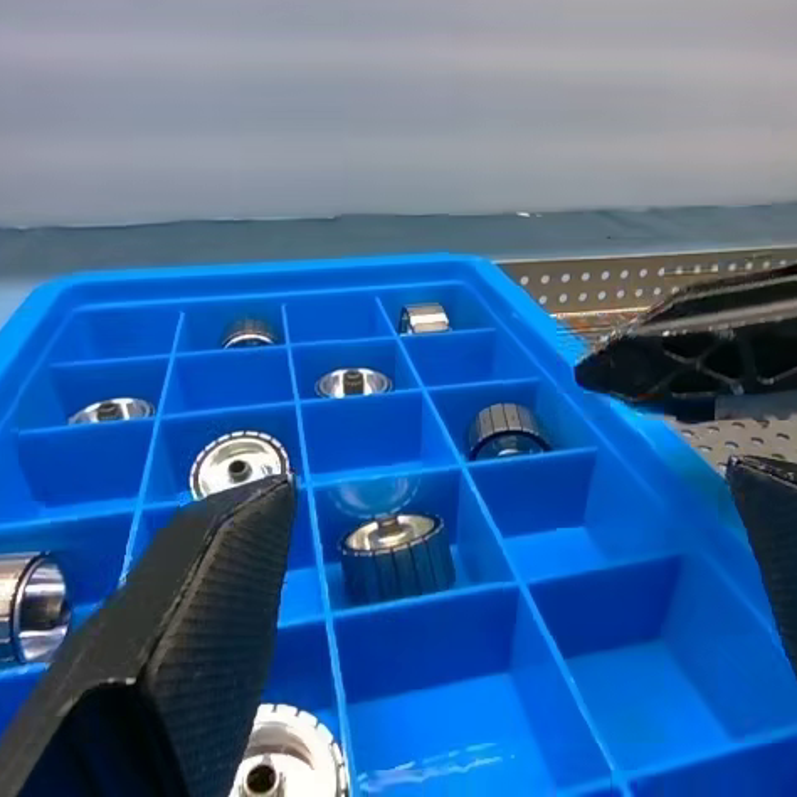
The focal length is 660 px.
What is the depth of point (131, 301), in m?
0.323
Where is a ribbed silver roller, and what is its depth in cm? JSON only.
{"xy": [503, 431], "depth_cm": 25.4}
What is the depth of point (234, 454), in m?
0.232
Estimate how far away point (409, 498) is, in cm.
22.6
